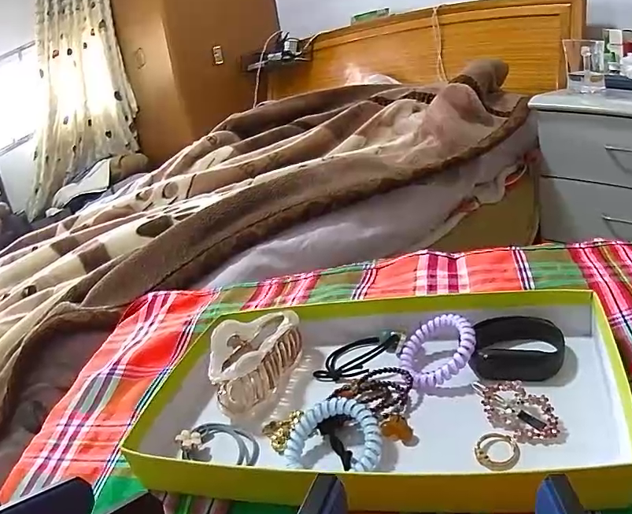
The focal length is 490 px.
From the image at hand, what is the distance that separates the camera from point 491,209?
88.7 cm

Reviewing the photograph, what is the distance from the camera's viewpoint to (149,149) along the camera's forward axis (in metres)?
2.513

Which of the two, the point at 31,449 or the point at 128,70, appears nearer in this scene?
the point at 31,449

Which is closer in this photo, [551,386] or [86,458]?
[551,386]

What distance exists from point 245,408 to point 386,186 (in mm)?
505

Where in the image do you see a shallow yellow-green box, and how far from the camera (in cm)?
(363, 487), 19.8 cm

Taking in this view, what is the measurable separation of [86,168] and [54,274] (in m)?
1.788

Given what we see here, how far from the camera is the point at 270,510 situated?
228 millimetres

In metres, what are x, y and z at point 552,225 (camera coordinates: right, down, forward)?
(0.478, -0.080, 0.916)

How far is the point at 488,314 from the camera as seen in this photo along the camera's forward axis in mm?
305

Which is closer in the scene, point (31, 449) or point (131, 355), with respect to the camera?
point (31, 449)

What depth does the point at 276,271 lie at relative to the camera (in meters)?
0.664

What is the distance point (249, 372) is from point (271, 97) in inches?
82.57

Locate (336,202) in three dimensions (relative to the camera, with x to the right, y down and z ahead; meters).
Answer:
(0.028, -0.080, 0.712)

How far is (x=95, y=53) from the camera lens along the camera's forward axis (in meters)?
2.321

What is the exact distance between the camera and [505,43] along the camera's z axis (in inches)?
48.17

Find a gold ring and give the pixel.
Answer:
(494, 452)

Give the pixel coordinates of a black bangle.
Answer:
[520, 348]

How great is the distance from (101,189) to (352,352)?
7.562 ft

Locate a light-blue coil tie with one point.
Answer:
[334, 442]

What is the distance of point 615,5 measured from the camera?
1021mm

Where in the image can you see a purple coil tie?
(438,353)
